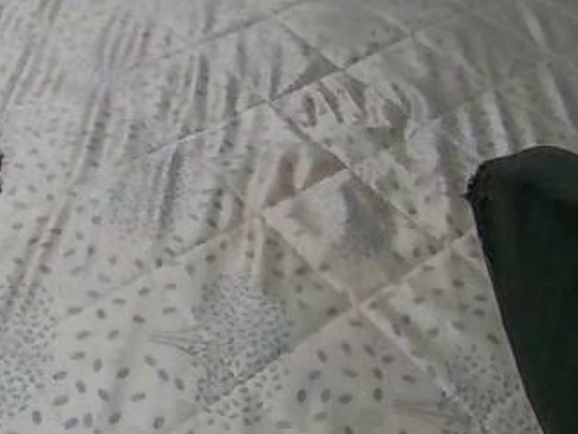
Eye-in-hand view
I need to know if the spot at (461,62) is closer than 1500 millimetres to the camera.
Yes.
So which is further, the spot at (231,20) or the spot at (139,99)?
The spot at (231,20).
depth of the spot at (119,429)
418 millimetres.
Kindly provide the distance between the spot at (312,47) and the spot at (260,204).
209 millimetres.
